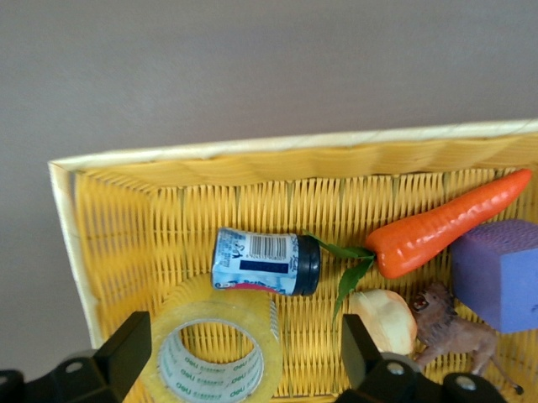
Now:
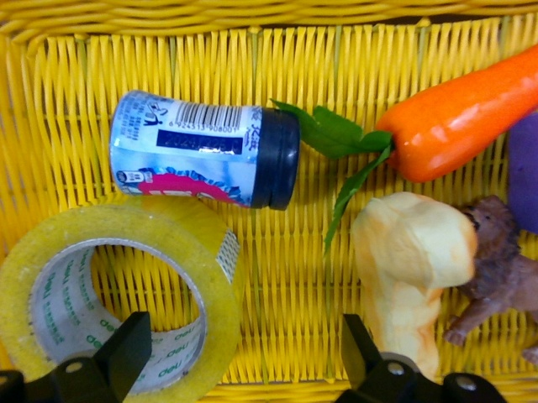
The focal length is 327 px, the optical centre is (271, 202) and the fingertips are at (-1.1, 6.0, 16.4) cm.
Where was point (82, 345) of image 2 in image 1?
[180, 376]
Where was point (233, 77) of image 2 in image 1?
[275, 207]
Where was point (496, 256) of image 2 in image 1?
[439, 321]
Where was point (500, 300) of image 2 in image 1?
[443, 347]
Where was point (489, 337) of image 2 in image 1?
[442, 365]
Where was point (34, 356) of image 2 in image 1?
[158, 385]
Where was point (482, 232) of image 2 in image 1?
[430, 307]
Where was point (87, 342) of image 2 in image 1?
[181, 374]
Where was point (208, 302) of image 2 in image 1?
[265, 354]
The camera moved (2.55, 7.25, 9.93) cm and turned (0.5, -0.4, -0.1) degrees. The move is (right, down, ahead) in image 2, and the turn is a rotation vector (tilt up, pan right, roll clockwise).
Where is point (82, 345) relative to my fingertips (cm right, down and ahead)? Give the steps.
In image 1: (180, 376)
Lens distortion: small
Corrected for the turn = (180, 376) rotated by (-0.5, 0.4, 0.1) degrees = (182, 379)
Shift in x = 182 - 82 = 100 px
Pixels from centre = 182 - 271 = -89 px
Depth = (focal length * move right - pixels from centre * move ahead) / shift = (327 * 2.55 - (-89) * 9.93) / 100 = (833.85 - (-883.77)) / 100 = 1717.62 / 100 = 17.2 cm
Right of the camera ≈ -10.1 cm
Down from the camera ≈ 7.6 cm
From the fingertips = (right, down, depth) - fingertips = (-10.1, 7.6, 17.2) - (-1.1, 6.0, 16.4) = (-9.0, 1.6, 0.8) cm
Between the fingers? no
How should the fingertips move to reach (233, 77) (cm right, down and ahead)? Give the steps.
In image 1: (275, 207)
Lens distortion: small
Corrected for the turn = (275, 207) rotated by (-0.5, 0.4, 0.1) degrees = (277, 210)
Shift in y = 210 - 77 = 133 px
Pixels from centre = 210 - 202 = 8 px
Depth = (focal length * move down - pixels from centre * move ahead) / shift = (327 * 7.25 - 8 * 9.93) / 133 = (2370.75 - 79.44) / 133 = 2291.31 / 133 = 17.2 cm
Right of the camera = (x - centre x) * depth / focal length = (233 - 271) * 17.2 / 327 = -2.0 cm
Down from the camera = (y - centre y) * depth / focal length = (77 - 202) * 17.2 / 327 = -6.6 cm
From the fingertips = (right, down, depth) - fingertips = (-2.0, -6.6, 17.2) - (-1.1, 6.0, 16.4) = (-0.9, -12.6, 0.8) cm
Between the fingers? no
